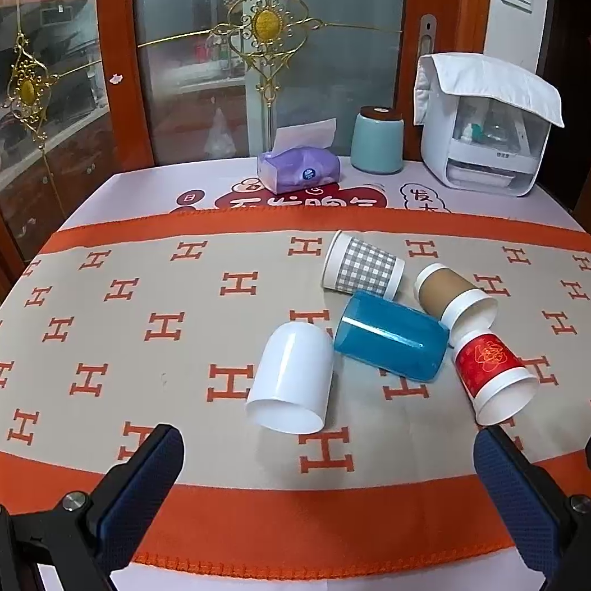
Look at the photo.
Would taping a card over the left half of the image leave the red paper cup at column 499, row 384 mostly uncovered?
yes
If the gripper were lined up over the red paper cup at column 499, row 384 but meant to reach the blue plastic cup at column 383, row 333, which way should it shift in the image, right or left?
left
